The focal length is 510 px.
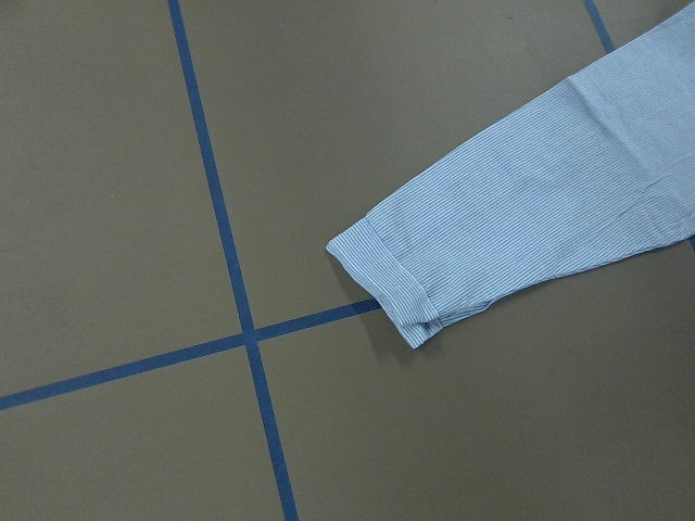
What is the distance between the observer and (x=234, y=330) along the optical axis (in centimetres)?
40.8

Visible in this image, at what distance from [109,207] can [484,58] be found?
1.211 feet

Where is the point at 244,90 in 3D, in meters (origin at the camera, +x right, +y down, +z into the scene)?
(-0.094, -0.158, 0.461)

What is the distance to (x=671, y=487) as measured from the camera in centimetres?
39.7

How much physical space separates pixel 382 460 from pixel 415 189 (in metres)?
0.227

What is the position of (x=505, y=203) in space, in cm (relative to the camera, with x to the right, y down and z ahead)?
(13.9, -5.3, 44.6)

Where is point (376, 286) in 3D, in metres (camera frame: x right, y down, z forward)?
(0.023, 0.018, 0.405)

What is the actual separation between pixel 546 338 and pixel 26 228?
0.442 metres

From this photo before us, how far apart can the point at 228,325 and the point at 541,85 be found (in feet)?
1.191

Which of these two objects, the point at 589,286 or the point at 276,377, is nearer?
the point at 276,377

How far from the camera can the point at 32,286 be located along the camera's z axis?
0.408 meters

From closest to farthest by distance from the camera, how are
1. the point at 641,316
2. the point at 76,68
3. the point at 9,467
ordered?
the point at 9,467 → the point at 641,316 → the point at 76,68

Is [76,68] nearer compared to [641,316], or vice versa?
[641,316]

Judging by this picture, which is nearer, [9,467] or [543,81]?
[9,467]

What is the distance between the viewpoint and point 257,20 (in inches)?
18.88

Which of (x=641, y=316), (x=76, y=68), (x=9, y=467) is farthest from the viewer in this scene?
(x=76, y=68)

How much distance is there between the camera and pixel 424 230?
434 mm

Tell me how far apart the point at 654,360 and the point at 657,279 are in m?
0.071

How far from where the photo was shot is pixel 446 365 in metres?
0.411

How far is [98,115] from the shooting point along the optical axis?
17.61 inches

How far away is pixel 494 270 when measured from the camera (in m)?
0.428

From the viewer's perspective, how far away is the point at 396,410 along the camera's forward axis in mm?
400

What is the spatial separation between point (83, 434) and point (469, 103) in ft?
1.409
